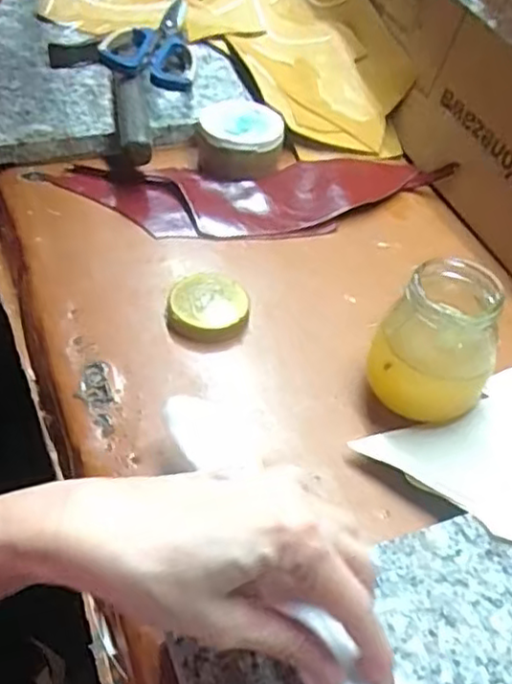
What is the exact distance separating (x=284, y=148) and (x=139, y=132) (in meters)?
0.138

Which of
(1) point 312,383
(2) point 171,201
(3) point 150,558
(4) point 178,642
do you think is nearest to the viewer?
(3) point 150,558

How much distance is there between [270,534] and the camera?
237mm

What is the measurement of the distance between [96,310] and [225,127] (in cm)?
19.1

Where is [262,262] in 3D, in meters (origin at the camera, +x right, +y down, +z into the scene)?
(0.005, -0.058, 0.504)

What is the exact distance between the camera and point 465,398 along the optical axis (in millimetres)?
397

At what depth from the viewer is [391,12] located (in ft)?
2.000

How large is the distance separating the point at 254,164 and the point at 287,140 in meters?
0.050

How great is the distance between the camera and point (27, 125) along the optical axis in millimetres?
546

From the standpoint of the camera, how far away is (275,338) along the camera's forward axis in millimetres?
450

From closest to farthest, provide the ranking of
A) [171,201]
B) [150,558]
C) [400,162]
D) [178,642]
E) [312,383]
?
[150,558] → [178,642] → [312,383] → [171,201] → [400,162]

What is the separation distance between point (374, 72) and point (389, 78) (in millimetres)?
26

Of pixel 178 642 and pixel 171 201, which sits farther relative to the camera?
pixel 171 201

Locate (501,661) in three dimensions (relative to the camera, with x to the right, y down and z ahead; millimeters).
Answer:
(113, 147, 301)

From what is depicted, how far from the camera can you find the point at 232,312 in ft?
1.479

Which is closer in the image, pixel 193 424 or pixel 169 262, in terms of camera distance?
pixel 193 424

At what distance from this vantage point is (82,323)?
446mm

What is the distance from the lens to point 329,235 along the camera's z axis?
1.736 ft

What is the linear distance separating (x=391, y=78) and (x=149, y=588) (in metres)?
0.518

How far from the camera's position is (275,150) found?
556mm

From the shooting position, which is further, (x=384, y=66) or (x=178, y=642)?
(x=384, y=66)

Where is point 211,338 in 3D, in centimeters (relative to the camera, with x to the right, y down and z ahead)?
(-2.9, -0.2, 44.3)

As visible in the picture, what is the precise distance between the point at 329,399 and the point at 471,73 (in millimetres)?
291
